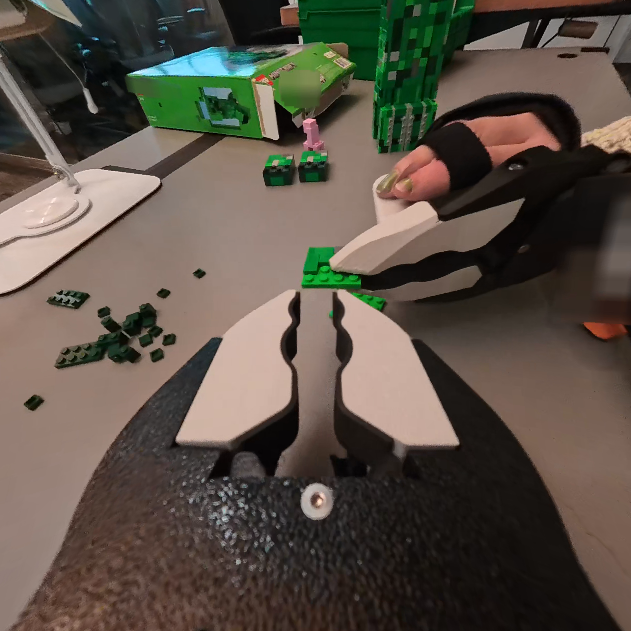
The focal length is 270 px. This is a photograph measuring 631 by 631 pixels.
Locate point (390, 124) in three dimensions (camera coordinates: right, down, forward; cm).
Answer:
(9.3, -23.7, 33.5)

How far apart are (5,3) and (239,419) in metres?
0.440

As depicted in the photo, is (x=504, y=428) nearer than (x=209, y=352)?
Yes

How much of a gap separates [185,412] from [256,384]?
1.9 centimetres

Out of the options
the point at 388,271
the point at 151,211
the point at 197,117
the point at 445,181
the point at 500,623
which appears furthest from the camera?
the point at 197,117

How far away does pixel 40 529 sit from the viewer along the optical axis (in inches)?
5.46

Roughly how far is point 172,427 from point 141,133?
2.093ft

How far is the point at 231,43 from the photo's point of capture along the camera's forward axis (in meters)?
2.922

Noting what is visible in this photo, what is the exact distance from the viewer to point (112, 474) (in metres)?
0.057

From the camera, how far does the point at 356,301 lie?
11.7cm

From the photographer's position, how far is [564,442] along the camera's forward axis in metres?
0.143

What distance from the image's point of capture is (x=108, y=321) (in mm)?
207

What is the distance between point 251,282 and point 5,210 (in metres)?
0.384

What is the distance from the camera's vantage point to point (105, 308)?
0.226 metres

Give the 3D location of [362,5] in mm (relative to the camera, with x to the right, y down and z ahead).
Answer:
(83, -559, 482)

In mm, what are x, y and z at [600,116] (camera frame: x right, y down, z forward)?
(387, -271, 368)

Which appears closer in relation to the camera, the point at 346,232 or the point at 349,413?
the point at 349,413

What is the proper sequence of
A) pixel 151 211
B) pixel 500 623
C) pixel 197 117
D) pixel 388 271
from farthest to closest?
pixel 197 117 > pixel 151 211 > pixel 388 271 > pixel 500 623

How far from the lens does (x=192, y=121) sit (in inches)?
17.91

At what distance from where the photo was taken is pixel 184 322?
0.214 meters

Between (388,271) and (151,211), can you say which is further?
(151,211)

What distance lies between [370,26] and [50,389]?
0.722 meters

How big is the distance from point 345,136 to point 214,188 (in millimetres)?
214
